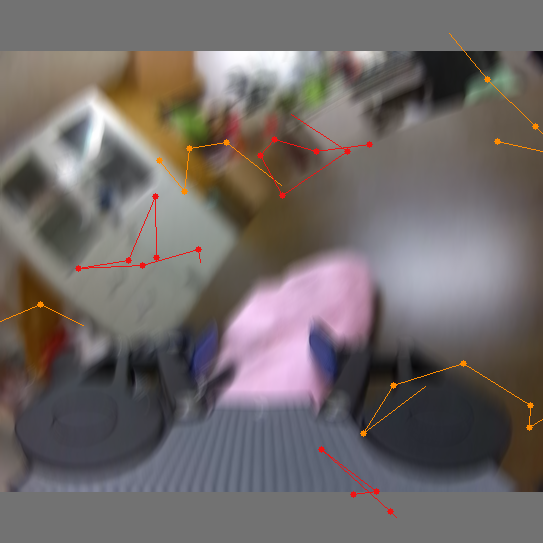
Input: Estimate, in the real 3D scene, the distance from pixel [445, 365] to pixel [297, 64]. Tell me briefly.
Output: 2.086 m or so.
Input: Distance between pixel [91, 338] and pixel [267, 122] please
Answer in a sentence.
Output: I get 1.767 m.
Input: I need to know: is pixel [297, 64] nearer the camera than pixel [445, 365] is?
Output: No
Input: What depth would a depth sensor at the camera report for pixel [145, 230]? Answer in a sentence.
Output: I'd say 1.095 m.
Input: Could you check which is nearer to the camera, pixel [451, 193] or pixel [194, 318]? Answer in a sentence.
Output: Pixel [451, 193] is nearer the lens.
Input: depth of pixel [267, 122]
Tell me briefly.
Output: Depth: 1.630 m.
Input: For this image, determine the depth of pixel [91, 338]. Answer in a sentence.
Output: That's 0.906 m.
